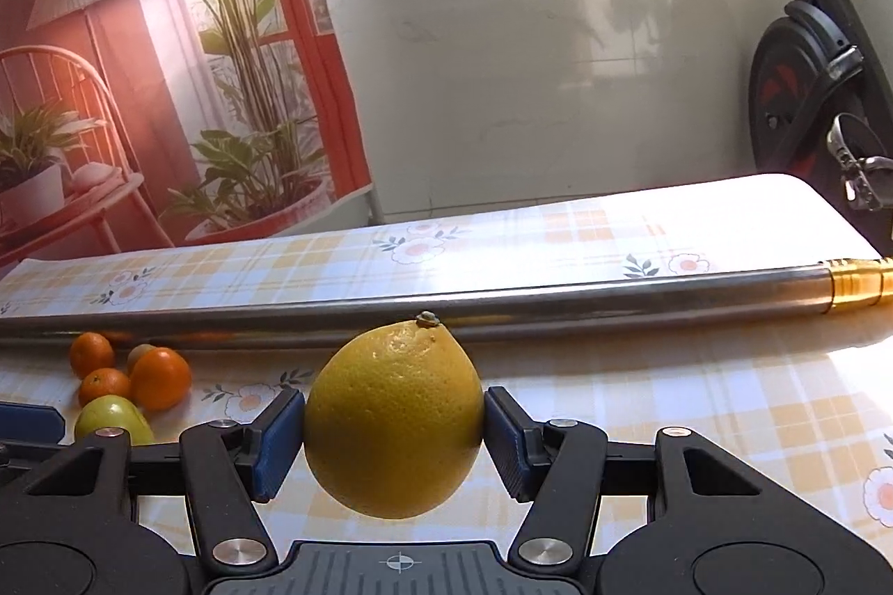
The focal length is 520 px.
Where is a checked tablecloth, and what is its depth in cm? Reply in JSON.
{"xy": [731, 418], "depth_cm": 19.0}
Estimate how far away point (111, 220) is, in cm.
90.9
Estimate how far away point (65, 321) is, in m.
0.353
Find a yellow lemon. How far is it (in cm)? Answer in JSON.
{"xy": [395, 418], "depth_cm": 12.0}
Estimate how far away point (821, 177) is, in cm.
71.7
